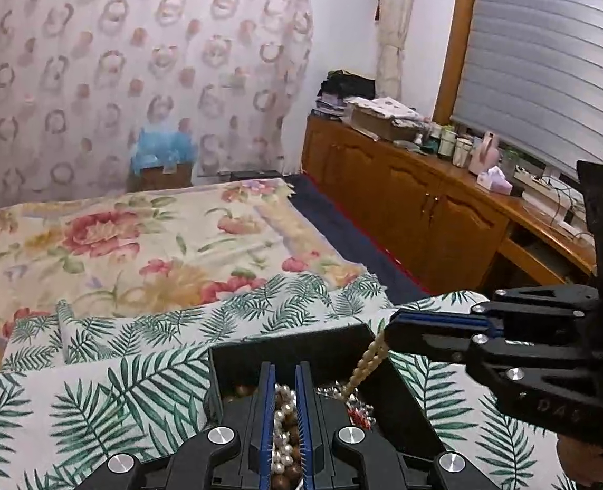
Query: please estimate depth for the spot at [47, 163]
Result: approximately 4.6 ft
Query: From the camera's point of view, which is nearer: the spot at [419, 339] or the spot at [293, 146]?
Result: the spot at [419, 339]
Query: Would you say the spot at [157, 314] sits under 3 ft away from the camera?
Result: yes
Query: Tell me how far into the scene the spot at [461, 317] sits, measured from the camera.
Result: approximately 0.5 ft
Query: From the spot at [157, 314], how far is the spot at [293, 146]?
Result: approximately 6.0 ft
